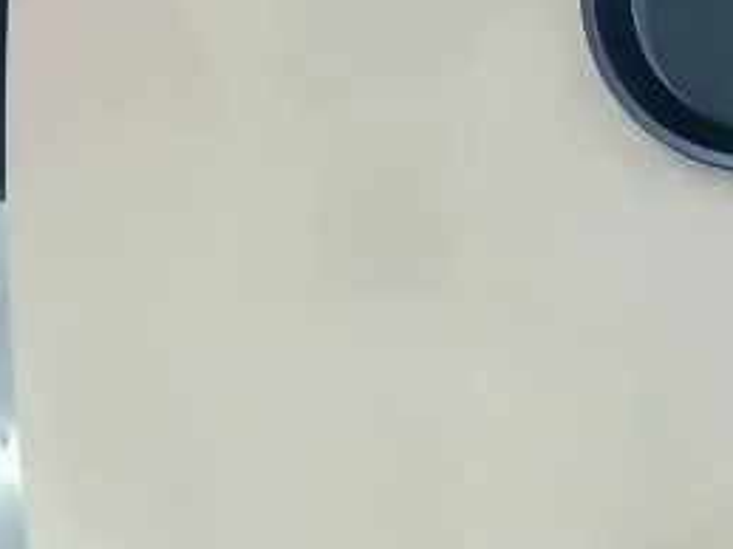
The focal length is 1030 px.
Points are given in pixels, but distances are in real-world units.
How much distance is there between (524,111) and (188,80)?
155 millimetres

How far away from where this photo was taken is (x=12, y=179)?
19.48 inches

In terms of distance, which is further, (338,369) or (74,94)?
(74,94)

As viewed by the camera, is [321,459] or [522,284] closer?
[522,284]

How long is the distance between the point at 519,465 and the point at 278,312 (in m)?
0.12

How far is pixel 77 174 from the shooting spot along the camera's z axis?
47.0 centimetres

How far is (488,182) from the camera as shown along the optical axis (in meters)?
0.36

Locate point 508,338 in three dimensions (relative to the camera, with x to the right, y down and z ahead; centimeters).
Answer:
(5.0, 2.2, 36.0)

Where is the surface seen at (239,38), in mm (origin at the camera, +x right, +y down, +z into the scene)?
(-53, -99, 419)

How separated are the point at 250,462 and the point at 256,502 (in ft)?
0.06

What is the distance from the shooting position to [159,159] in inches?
17.40

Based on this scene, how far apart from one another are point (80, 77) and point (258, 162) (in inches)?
4.58

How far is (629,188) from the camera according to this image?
336 millimetres

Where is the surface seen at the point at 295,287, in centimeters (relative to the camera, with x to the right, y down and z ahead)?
(-2.8, 0.5, 40.5)

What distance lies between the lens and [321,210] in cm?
39.9

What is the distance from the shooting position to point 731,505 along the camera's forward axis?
0.32 metres

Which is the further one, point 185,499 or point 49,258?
point 49,258

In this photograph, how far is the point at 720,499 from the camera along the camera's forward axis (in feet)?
1.05

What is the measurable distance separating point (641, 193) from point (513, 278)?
0.179ft

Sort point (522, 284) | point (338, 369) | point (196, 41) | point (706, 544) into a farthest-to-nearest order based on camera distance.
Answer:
point (196, 41) > point (338, 369) > point (522, 284) > point (706, 544)

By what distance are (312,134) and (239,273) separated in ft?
0.21

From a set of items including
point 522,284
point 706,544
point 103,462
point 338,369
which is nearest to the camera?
point 706,544

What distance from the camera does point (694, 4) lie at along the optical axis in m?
0.32
